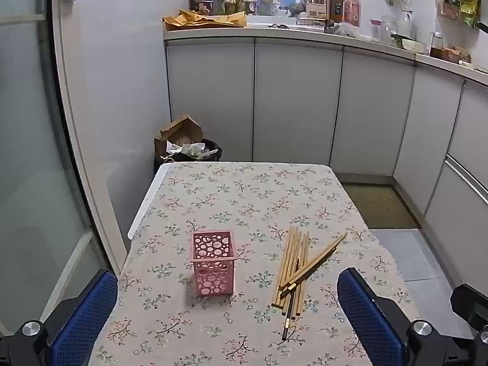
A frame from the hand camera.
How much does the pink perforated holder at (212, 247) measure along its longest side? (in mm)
Looks like 119mm.
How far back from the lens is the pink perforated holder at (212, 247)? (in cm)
It's 50.8cm away.
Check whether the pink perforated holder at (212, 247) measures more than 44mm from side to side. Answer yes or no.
yes
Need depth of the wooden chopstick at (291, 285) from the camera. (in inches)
The depth is 19.3in.
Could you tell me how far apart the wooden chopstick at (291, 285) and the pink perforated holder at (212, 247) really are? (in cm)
16.6cm or so.
